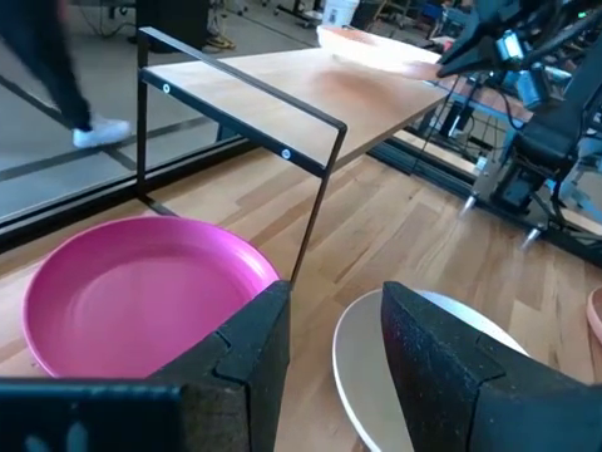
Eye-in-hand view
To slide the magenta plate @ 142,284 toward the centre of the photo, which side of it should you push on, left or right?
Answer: left
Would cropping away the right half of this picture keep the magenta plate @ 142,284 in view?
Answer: yes
